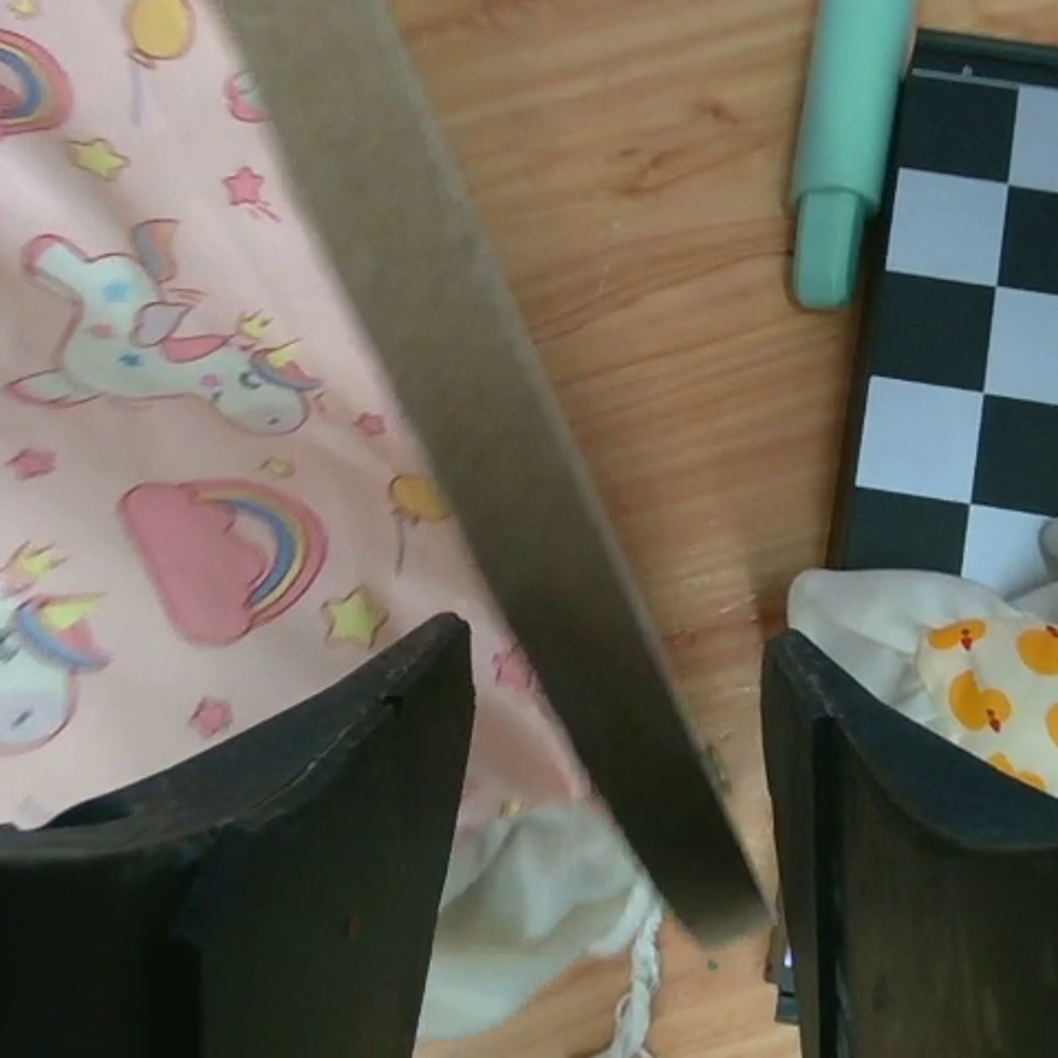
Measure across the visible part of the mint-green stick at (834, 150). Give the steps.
Physical span ~ 3.0 cm
Edges: (799, 144), (886, 159)
Apparent span = sqrt((886 - 799)**2 + (159 - 144)**2) = 88 px
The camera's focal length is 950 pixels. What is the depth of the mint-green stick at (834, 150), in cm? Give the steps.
Distance from the camera = focal length * physical span / apparent span = 950 * 3.0 / 88 = 32.4 cm
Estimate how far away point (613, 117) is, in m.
0.352
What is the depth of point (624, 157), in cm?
34.9
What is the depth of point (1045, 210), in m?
0.302
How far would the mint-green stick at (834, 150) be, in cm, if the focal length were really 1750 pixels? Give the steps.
Distance from the camera = focal length * physical span / apparent span = 1750 * 3.0 / 88 = 59.7 cm
